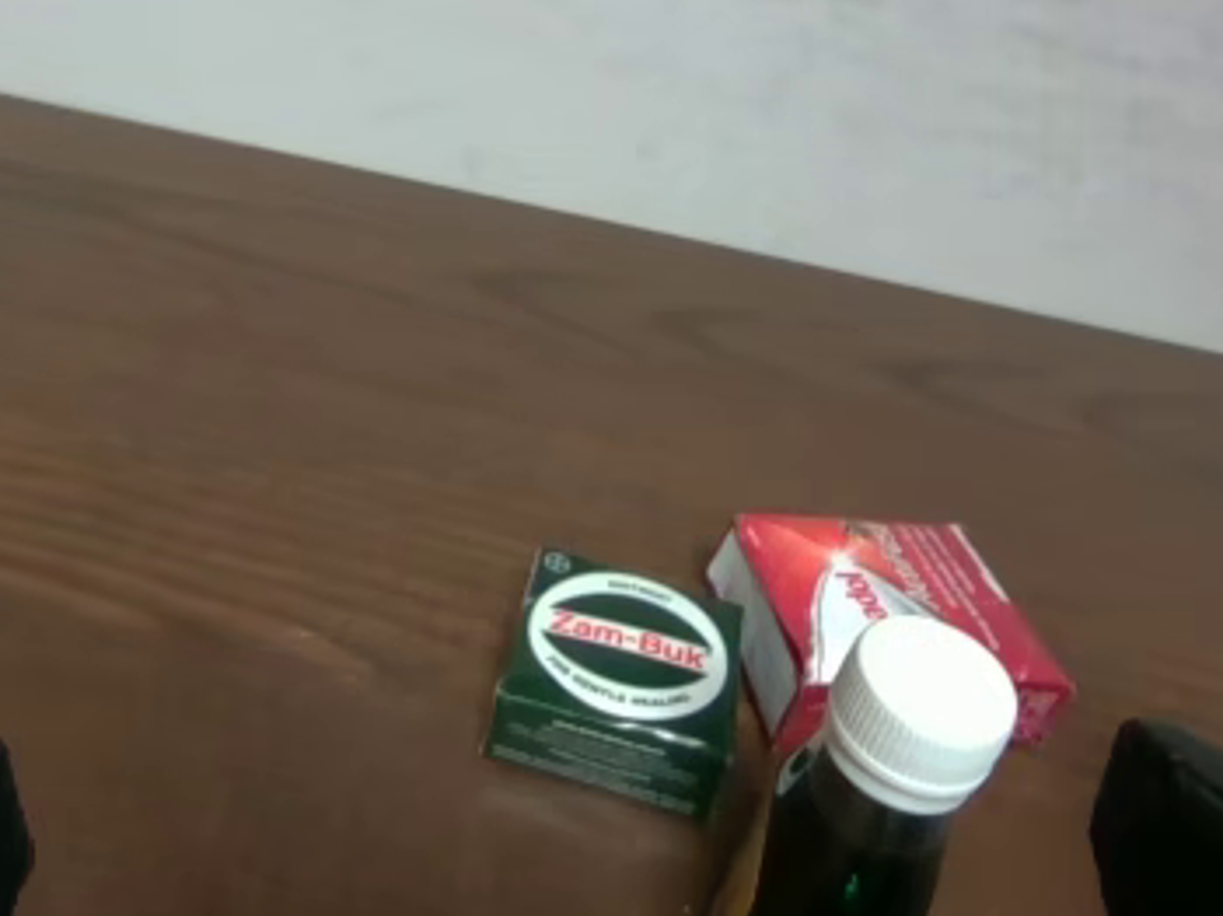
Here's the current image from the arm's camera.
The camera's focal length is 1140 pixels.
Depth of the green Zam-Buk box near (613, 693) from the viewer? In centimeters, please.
29.3 cm from the camera.
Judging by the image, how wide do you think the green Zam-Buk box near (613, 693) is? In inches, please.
Approximately 2.4 in.
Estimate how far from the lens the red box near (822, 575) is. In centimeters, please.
Estimated at 33.4 cm.
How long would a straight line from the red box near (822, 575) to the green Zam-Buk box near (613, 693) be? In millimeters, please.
Looks like 80 mm.
